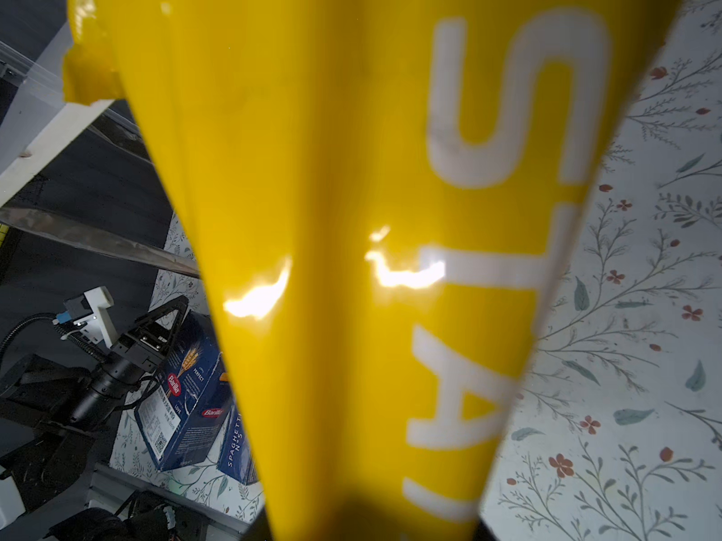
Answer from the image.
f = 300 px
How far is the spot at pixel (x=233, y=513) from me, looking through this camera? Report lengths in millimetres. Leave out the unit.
478
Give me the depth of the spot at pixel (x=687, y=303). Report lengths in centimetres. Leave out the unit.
27.1
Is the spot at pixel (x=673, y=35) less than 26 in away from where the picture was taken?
yes
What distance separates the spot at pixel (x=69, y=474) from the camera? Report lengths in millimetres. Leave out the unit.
416
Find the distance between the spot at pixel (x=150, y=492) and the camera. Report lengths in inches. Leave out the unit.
23.0
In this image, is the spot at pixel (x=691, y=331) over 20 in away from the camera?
no
